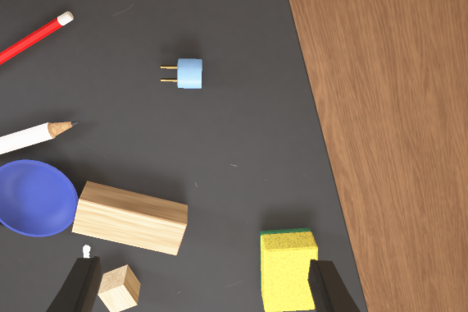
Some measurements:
Distance the end effector must still advance to draw level with the pencil at (20, 46)? No need to be exact. Answer: For the fingertips to be even with the pencil at (20, 46), the arm must advance 29 cm.
Would a move to the left bring the gripper in line with the pencil at (20, 46)? Yes or no? Answer: yes
Must the jaws be moved left so they line up with the bowl at (32, 198)? Yes or no? Answer: yes
Does the direction the gripper faces take it within 1.7 cm of the charger at (186, 73)? Yes or no? Answer: no
Tell me if the block at (130, 218) is further right than the fingers. Yes or no? Answer: no
In this wrist-cam shot, is the surface at (98, 4) on the left or the right side of the fingers? Answer: Horizontally, the surface at (98, 4) is offset from the gripper to the left.
What move do the gripper fingers need, in their own frame, to reach the sponge at (286, 268)? No need to be exact. Answer: The end effector reaches the sponge at (286, 268) with its fingertips after moving 9 cm to the right, 24 cm down and 26 cm forward.
If I'm the end effector, what's the offset to the block at (120, 289) from my fingertips? No need to be exact. Answer: Reaching the block at (120, 289) means the fingers travel 10 cm to the left, 27 cm down and 26 cm forward.
